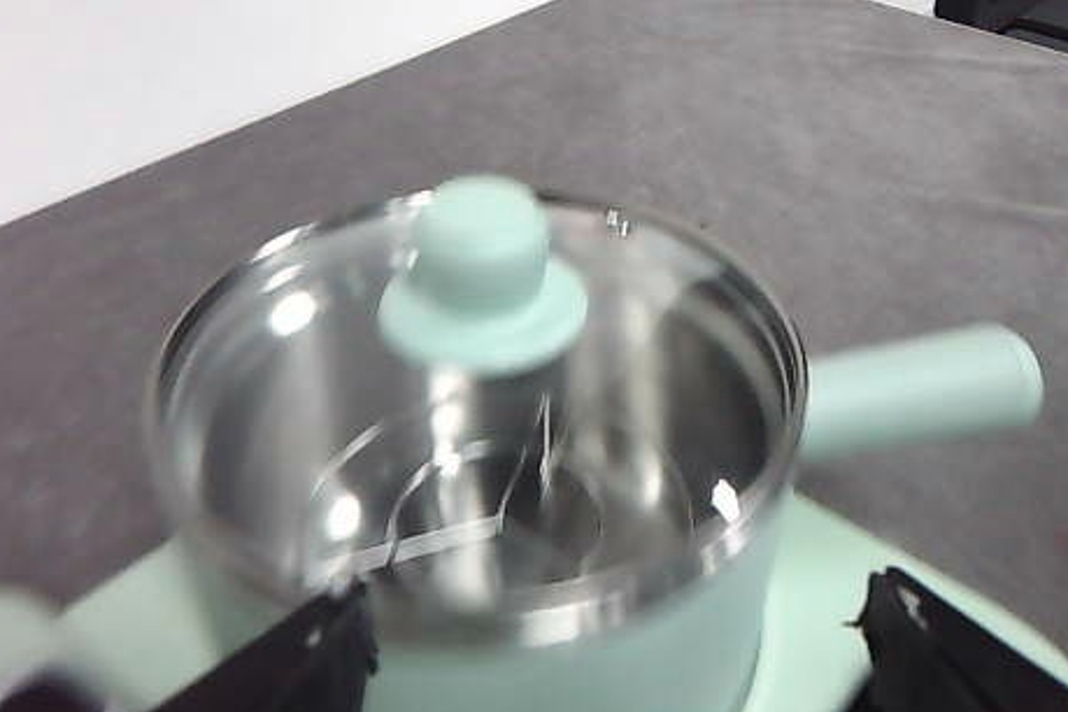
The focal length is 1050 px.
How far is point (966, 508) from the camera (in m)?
0.43
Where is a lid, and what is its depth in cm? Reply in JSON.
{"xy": [438, 454], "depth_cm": 27.4}
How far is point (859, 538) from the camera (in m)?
0.34
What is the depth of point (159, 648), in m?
0.30
